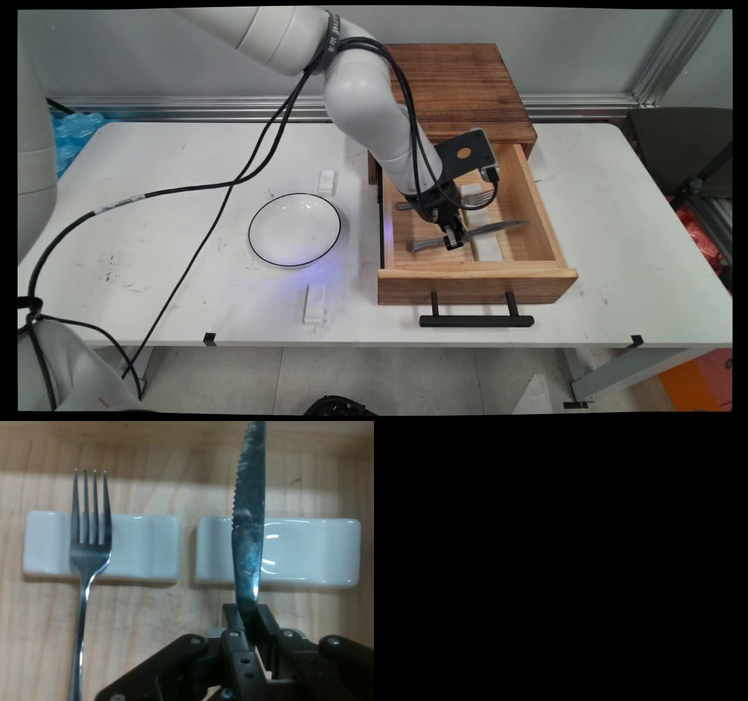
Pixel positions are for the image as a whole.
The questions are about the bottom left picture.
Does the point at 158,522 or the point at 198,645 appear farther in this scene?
the point at 158,522

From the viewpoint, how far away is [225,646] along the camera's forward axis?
0.416ft

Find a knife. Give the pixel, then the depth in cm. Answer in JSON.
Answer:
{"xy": [248, 537], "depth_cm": 17.5}

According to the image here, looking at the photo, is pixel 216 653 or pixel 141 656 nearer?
pixel 216 653

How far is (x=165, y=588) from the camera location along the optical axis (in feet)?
0.790

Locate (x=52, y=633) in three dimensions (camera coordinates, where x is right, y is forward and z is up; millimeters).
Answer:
(-90, 238, -49)

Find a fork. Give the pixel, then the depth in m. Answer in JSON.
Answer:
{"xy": [88, 549], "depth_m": 0.235}

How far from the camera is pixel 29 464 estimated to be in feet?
0.854

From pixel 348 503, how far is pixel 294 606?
0.081m

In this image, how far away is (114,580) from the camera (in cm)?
24.2

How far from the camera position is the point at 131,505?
251mm

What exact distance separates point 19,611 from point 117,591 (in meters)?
0.067

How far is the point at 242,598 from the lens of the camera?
0.574 ft

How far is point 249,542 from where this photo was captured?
0.175 meters

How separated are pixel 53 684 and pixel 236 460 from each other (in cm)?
19.7

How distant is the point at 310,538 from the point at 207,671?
0.133 meters

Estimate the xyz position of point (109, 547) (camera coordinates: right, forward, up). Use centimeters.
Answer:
(-5.1, 23.5, 0.9)

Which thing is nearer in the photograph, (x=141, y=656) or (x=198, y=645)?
(x=198, y=645)

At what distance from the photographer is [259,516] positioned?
0.175 metres
